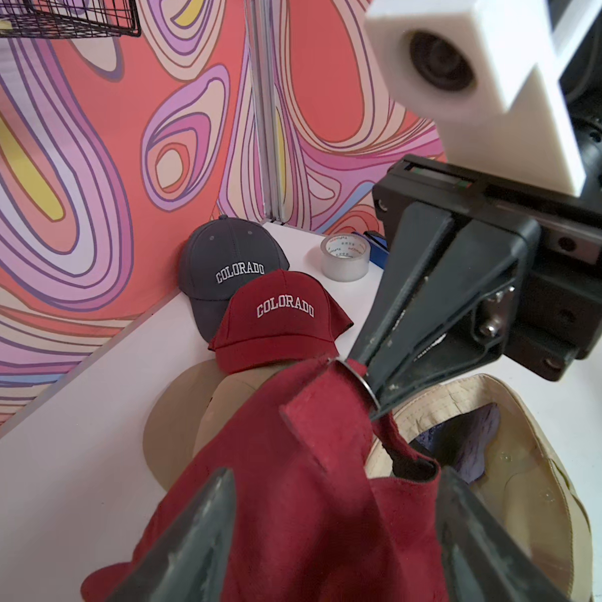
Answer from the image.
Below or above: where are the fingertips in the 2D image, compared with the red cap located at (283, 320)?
below
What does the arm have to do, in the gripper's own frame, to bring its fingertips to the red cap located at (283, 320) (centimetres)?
left by 6.1 / down by 13.9 / forward by 31.9
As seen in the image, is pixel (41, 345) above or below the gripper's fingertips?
above
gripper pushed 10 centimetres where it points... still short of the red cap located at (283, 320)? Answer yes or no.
yes
